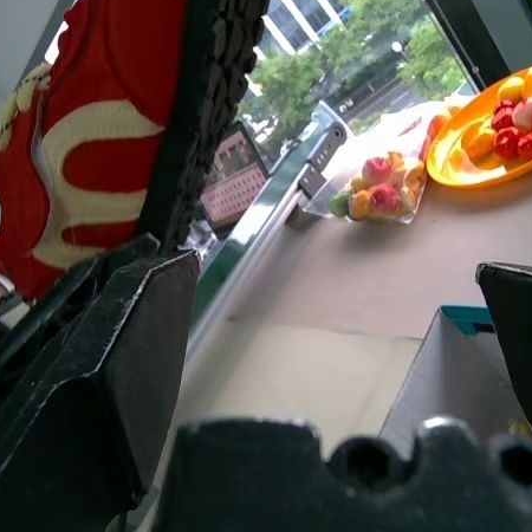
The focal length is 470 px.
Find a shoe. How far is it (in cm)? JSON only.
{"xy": [95, 160], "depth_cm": 14.8}
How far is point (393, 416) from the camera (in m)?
0.257
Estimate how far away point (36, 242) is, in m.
0.161
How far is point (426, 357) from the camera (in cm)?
27.4
